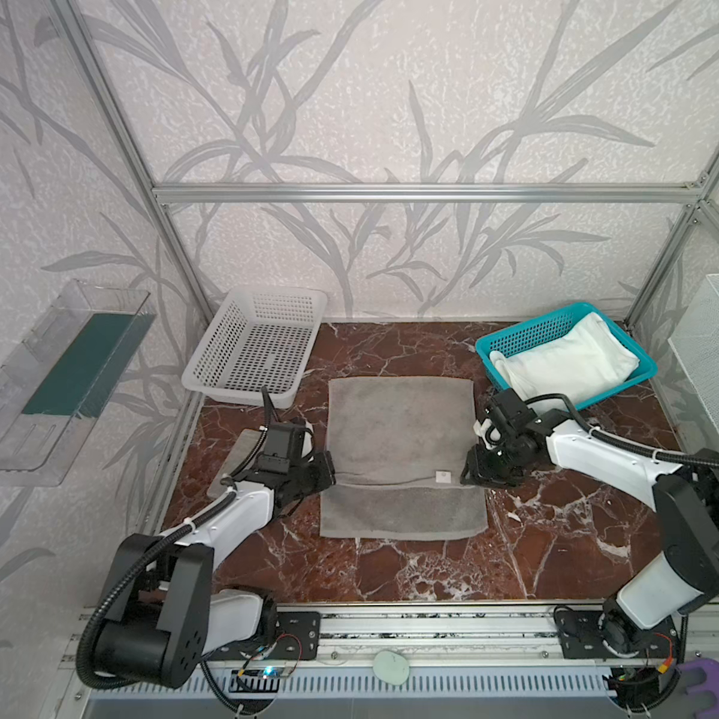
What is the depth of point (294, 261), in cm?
114.1
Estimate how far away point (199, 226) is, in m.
1.056
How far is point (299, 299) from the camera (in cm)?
118.9
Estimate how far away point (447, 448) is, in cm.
98.7
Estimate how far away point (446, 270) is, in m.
1.169
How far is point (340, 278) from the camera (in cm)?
118.9
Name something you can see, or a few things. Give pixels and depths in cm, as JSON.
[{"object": "grey folded towel", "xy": [397, 444], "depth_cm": 98.5}, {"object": "grey plastic basket", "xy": [260, 340], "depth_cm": 120.4}, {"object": "teal plastic basket", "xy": [538, 330], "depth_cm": 112.9}]
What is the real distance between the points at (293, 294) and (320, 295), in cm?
7.5
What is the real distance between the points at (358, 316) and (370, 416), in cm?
36.0
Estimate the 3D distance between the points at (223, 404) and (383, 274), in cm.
52.1
